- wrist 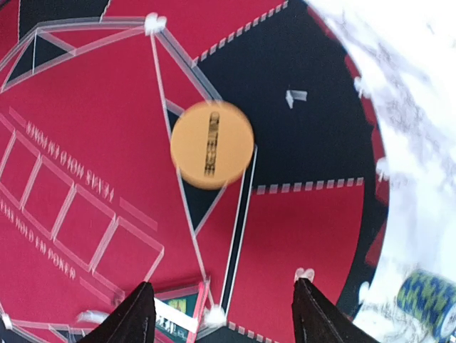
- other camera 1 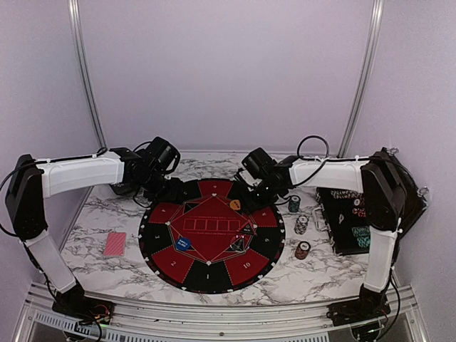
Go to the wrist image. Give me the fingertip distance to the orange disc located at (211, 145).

Roughly 83 mm.

